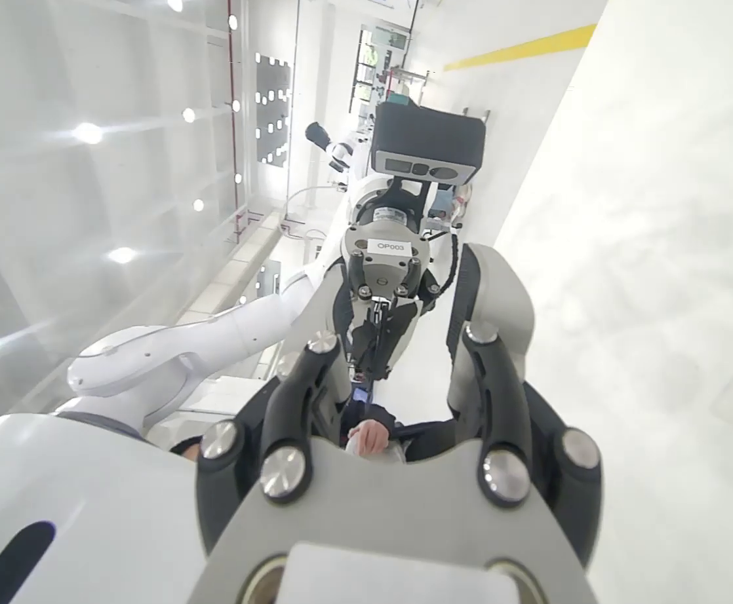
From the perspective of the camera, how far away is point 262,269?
23.309 ft

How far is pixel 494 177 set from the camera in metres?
2.01

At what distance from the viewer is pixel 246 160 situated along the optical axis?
21.497 feet

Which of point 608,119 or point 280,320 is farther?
point 280,320

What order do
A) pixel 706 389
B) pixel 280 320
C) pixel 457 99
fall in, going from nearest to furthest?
pixel 706 389, pixel 280 320, pixel 457 99

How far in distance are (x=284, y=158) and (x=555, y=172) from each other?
292.14 inches

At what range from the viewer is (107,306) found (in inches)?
192.27

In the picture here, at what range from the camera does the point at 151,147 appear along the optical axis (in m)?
4.63

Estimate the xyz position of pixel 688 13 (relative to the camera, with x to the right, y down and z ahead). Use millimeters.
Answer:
(330, -296, 228)

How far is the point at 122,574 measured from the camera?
0.972 feet

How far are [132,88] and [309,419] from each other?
19.613ft

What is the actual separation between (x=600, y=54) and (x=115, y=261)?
5984 millimetres

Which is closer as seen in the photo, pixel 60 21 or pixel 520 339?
pixel 520 339

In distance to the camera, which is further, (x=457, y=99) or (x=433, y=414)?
(x=457, y=99)

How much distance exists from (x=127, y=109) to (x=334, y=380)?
588.8 centimetres

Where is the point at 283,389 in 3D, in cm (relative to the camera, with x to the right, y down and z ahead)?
(-2.1, 2.2, 8.4)

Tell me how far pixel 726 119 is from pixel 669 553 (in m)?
0.35

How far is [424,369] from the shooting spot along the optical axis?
2.85 metres

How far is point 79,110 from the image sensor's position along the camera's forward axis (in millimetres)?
3662

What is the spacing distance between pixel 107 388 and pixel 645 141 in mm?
721

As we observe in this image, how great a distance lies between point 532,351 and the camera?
405 mm

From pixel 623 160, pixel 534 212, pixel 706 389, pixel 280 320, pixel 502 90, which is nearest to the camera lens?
pixel 706 389

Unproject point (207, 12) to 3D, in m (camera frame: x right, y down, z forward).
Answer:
(-2.701, -4.960, 4.710)
